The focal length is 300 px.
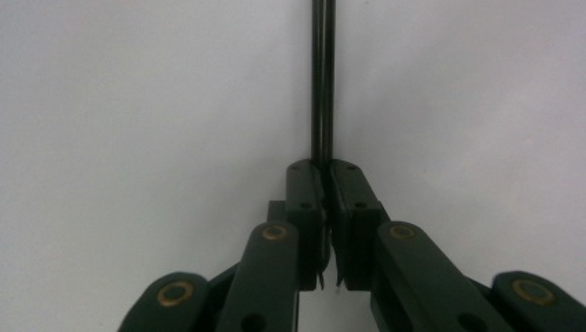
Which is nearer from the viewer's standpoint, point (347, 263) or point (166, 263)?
point (347, 263)

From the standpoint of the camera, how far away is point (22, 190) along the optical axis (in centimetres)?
10.2

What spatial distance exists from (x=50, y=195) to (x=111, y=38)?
5.8 centimetres

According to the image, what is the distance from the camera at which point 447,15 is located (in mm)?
101

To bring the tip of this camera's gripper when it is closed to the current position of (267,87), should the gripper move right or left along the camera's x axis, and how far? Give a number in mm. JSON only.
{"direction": "left", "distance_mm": 18}

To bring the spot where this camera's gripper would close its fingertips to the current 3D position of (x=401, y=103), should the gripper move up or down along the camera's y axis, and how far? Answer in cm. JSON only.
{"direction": "up", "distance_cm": 3.0}

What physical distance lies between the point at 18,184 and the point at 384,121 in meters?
0.128

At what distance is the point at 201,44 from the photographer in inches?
3.84

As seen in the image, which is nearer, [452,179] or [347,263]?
[347,263]

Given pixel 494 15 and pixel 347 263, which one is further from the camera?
pixel 494 15

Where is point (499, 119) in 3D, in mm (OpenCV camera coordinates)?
(75, -17, 108)

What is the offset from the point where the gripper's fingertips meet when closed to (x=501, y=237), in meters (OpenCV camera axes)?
(0.071, 0.020, 0.002)

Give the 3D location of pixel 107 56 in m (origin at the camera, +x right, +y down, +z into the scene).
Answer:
(-0.060, -0.036, 0.096)

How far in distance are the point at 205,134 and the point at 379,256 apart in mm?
68

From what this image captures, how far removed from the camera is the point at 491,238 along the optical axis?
116 mm

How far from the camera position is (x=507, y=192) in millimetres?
113

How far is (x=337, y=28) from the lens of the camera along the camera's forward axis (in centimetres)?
9.9

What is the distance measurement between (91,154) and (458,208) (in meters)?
0.133

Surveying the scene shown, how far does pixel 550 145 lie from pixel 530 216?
1.09 inches

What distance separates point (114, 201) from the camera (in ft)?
0.342

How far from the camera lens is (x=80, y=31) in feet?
0.311

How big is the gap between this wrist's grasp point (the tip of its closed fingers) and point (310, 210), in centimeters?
4.3

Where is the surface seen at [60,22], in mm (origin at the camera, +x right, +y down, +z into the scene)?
(-74, -45, 94)

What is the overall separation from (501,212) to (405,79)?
63mm

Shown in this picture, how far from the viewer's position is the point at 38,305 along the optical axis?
109mm
